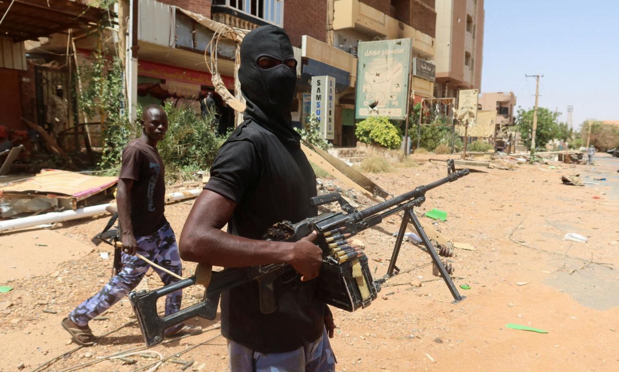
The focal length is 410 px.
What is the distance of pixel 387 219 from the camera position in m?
7.32

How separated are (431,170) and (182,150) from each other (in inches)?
384

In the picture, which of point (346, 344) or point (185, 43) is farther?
point (185, 43)

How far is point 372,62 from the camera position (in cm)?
1883

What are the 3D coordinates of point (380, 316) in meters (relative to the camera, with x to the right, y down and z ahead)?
(0.70, 1.30, 4.06)

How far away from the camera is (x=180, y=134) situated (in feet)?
27.1

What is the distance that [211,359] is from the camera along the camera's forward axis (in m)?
3.18

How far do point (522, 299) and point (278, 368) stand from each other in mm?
3993

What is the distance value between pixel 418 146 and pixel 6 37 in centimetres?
1794

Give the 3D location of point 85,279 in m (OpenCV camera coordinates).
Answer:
(-2.46, 1.03, 4.48)

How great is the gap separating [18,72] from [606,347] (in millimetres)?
12889

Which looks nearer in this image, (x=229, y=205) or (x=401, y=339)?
(x=229, y=205)

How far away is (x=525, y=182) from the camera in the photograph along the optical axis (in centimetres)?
1455

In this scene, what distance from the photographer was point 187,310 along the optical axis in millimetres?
1480

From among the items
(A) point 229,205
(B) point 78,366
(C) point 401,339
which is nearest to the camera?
(A) point 229,205

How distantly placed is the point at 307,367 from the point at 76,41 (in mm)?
11199

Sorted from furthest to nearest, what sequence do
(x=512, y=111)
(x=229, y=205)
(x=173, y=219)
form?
(x=512, y=111) > (x=173, y=219) > (x=229, y=205)

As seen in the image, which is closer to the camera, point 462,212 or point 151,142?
point 151,142

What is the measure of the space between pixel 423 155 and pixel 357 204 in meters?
13.8

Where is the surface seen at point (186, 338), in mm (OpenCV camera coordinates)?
(-1056, 1311, 3502)

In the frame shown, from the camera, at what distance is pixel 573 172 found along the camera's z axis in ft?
66.2

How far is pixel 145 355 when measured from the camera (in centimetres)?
321

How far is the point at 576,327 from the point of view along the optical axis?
12.8 feet
